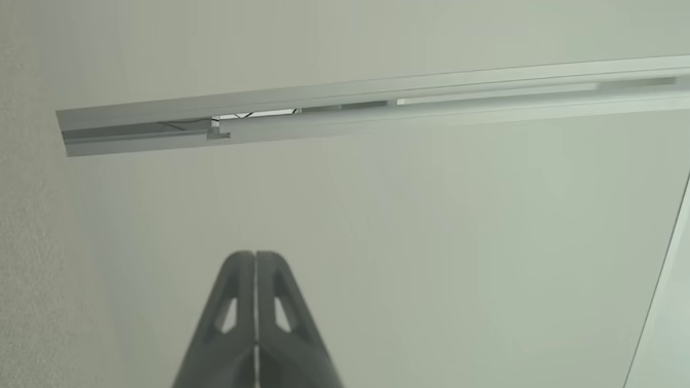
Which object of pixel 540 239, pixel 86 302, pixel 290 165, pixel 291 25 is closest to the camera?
pixel 86 302

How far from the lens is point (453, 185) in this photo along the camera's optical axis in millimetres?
664

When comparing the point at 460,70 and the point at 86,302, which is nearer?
the point at 86,302

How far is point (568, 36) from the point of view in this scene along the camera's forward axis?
24.53 inches

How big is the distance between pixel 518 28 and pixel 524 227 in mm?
257

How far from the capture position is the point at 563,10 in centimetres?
61.2

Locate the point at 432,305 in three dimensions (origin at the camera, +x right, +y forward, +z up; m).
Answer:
(0.121, 0.726, -0.158)

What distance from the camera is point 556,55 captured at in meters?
0.629

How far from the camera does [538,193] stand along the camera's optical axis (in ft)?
2.281

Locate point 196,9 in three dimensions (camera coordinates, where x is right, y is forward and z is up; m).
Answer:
(-0.157, 0.527, 0.196)

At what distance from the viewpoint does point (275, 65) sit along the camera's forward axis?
56.1cm

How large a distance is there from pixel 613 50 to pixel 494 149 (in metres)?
0.169

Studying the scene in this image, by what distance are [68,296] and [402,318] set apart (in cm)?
50.1

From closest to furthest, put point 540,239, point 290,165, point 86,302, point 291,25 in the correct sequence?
point 86,302, point 291,25, point 290,165, point 540,239

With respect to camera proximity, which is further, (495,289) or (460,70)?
(495,289)

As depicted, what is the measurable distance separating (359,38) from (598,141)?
33.9 centimetres

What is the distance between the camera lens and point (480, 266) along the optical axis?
2.368 ft

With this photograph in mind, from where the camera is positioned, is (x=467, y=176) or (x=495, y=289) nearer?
(x=467, y=176)

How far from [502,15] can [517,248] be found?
12.03 inches

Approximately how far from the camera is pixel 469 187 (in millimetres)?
671

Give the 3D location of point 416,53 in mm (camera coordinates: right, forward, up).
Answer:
(78, 592, 156)

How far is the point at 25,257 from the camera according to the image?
0.261 meters

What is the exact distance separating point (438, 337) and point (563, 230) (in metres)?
0.225
